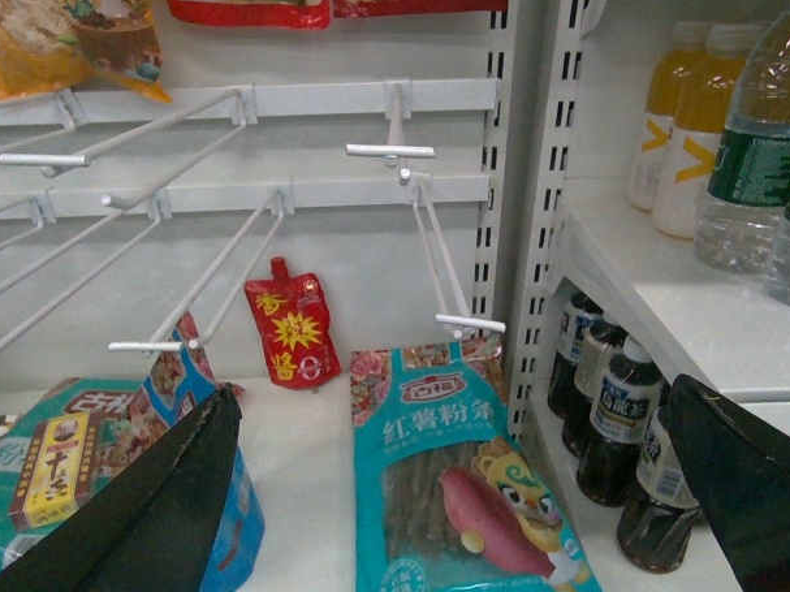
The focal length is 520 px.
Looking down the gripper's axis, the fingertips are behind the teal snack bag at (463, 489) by 24.3 cm.
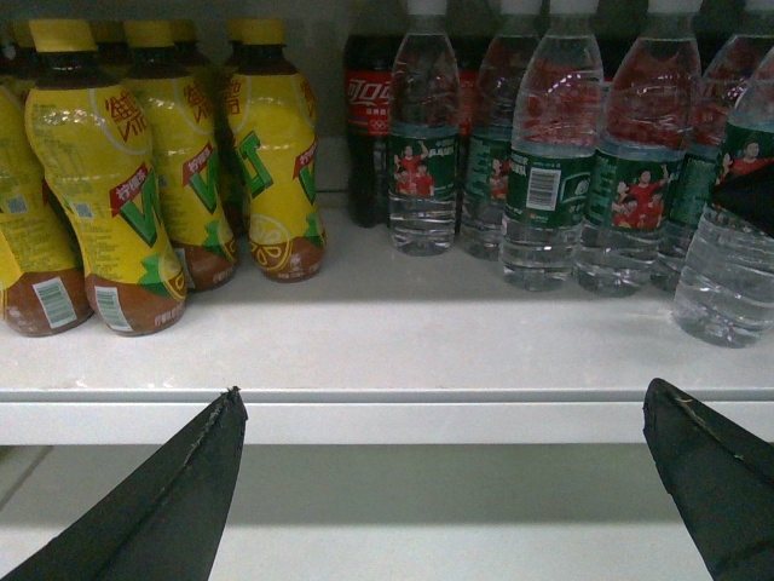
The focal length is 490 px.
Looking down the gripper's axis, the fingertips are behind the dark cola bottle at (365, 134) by 42.4 cm.
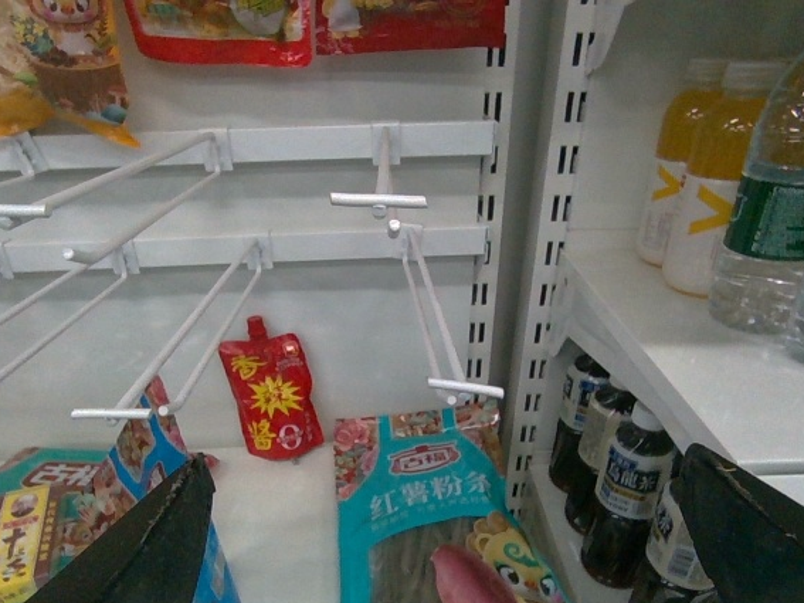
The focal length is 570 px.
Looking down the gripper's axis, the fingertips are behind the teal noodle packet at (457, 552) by 26.2 cm.
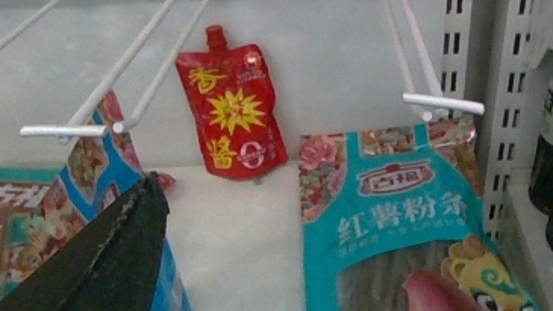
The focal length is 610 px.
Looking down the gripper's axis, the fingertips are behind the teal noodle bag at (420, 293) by 24.6 cm.
